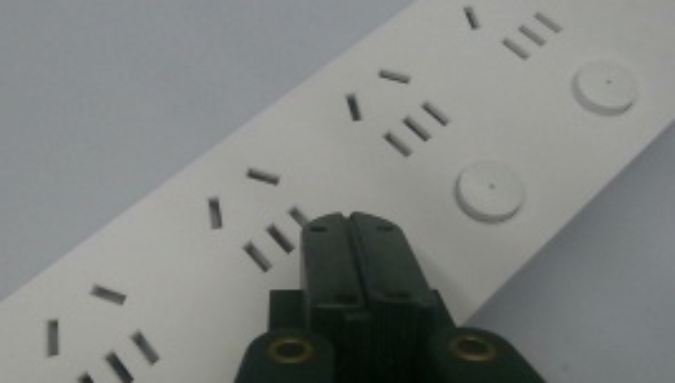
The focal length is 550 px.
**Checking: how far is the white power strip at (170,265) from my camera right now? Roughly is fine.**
4 inches

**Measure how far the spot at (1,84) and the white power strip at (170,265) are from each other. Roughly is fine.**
4 inches

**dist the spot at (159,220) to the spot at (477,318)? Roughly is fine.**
3 inches

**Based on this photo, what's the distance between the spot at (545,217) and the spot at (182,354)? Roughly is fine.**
3 inches

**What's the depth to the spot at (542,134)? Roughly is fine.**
5 inches

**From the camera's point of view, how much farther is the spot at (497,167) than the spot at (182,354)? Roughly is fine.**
1 inch

